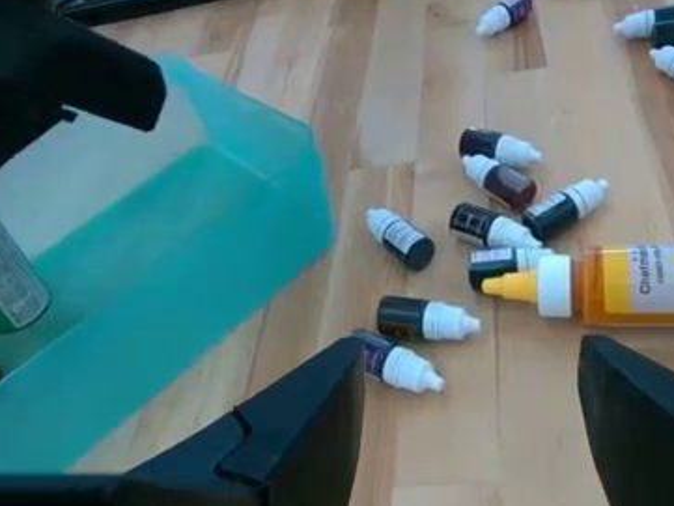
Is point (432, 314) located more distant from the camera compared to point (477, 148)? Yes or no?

No.

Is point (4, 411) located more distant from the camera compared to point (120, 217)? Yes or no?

No.

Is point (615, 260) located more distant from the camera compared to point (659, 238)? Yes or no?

No.

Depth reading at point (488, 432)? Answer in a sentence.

Its depth is about 24.4 centimeters.

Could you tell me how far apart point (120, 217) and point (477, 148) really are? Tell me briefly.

About 24.2 centimeters.

